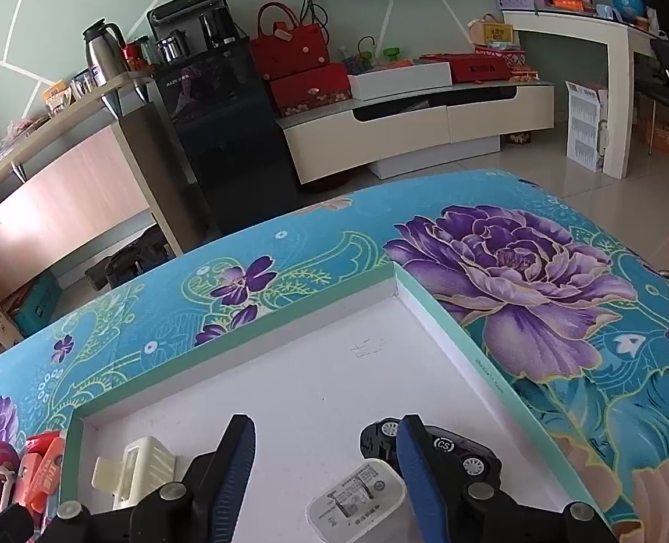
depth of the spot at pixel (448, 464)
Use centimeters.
7.7 cm.
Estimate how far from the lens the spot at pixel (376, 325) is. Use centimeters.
25.6 cm.
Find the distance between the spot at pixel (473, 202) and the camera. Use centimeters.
35.6 cm.
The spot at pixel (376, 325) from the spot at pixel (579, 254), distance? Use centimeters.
19.4 cm.
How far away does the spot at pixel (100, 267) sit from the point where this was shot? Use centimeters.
118.8 cm.
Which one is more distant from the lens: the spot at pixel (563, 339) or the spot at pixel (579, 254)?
The spot at pixel (579, 254).
